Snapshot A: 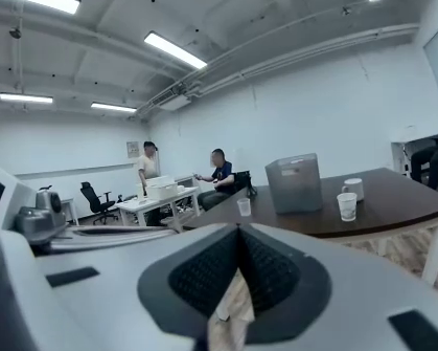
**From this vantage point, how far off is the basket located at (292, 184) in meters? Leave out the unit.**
0.65

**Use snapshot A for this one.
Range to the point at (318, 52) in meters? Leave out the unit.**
1.99

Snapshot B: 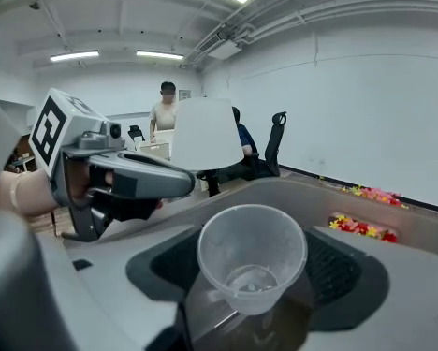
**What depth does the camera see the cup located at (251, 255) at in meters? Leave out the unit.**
0.09

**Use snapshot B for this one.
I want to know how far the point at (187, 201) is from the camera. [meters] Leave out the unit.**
0.58

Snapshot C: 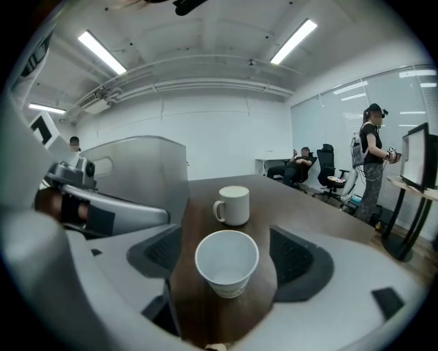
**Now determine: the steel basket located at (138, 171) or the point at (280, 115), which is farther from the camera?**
point at (280, 115)

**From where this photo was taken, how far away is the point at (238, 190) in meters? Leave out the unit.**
0.29

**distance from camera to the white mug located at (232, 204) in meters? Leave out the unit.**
0.25

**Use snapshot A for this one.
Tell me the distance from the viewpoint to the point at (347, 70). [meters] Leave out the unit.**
2.05

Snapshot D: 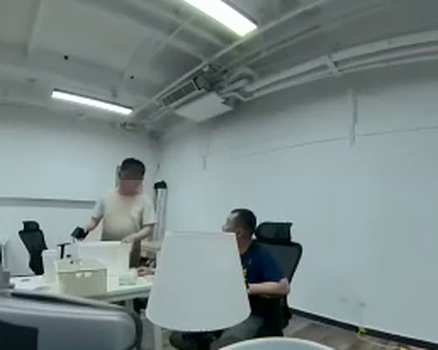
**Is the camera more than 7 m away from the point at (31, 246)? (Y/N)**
N

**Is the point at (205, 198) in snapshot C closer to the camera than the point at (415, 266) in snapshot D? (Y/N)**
Y

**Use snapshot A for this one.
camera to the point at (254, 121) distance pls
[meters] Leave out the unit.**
3.39

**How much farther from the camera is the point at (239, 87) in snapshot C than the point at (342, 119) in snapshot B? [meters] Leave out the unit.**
0.68

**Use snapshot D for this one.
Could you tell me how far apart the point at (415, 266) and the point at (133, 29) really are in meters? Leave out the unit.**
4.16

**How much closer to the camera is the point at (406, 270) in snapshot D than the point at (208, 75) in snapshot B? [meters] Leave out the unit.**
2.46

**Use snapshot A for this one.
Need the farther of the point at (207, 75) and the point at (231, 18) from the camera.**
point at (207, 75)

